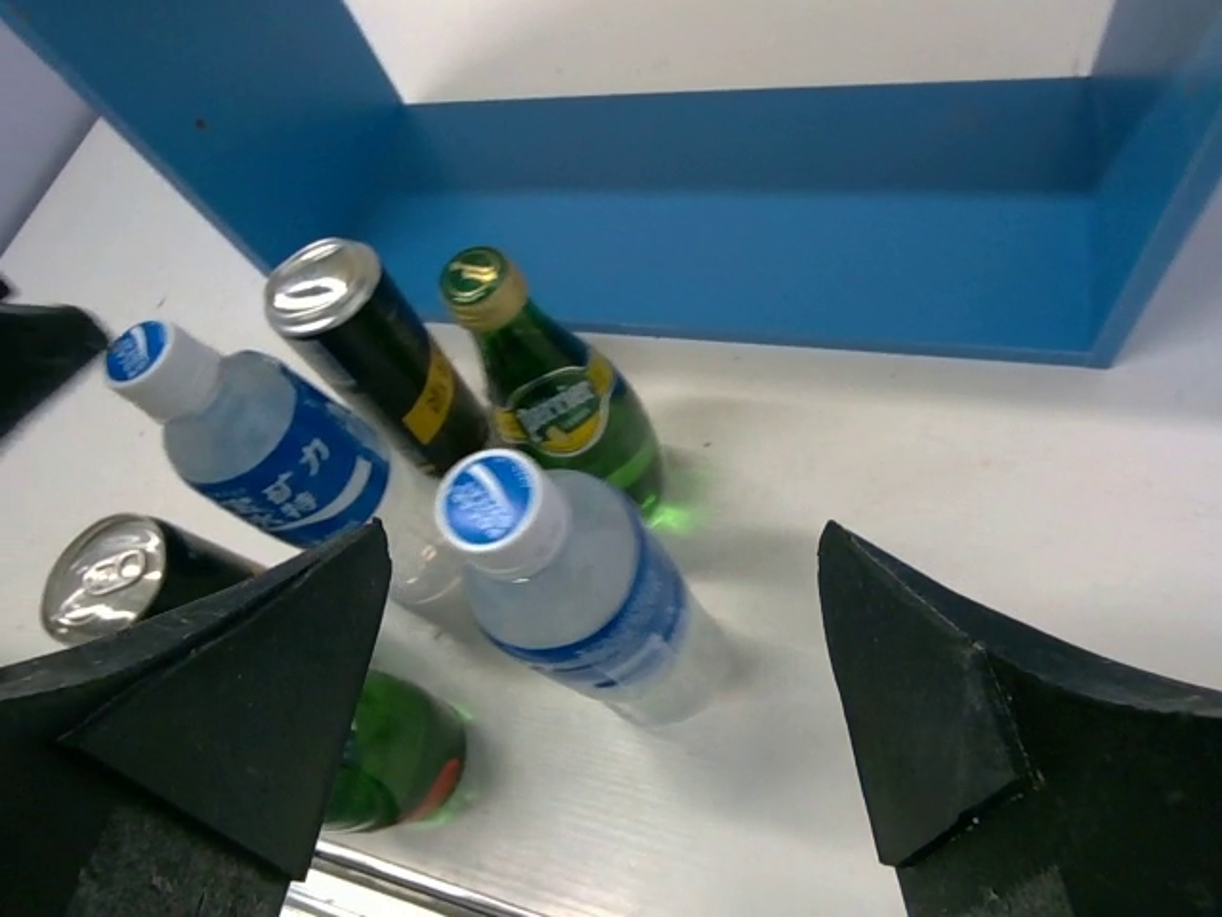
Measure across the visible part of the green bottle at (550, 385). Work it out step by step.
True span ~ 5.4 cm
Opposite edges: (501, 435), (590, 346)
Span in the image = sqrt((590 - 501)**2 + (435 - 346)**2) = 126 px
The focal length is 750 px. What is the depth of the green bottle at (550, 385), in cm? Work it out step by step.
Distance from the camera = focal length * true span / span in the image = 750 * 5.4 / 126 = 32.1 cm
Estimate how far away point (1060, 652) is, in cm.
8.5
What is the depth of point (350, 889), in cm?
35.7
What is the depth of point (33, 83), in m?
0.692
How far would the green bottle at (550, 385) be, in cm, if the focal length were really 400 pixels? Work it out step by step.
Distance from the camera = focal length * true span / span in the image = 400 * 5.4 / 126 = 17.1 cm
